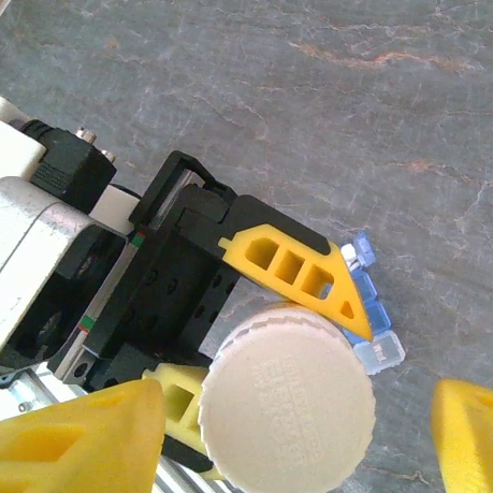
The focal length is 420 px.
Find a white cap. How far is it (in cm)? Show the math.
Pixel: (288, 403)
Endpoints: (208, 455), (359, 361)
Apparent size = sqrt((359 - 208)^2 + (455 - 361)^2) = 178 px
Actual size: about 4.0 cm
Distance = focal length * actual size / apparent size = 420 * 4.0 / 178 = 9.4 cm
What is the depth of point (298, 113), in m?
0.426
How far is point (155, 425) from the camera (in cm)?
8.7
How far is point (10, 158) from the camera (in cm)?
10.3
